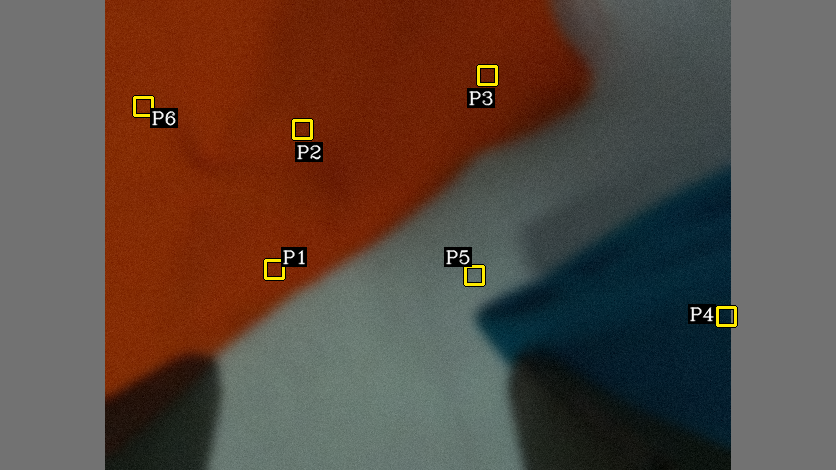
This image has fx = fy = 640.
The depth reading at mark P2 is 0.18 metres.
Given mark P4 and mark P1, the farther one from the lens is mark P1.
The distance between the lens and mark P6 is 0.20 metres.
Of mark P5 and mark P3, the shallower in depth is mark P3.
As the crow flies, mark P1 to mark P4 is 0.13 metres.
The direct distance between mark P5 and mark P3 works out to 0.06 metres.
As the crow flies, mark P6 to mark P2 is 0.06 metres.
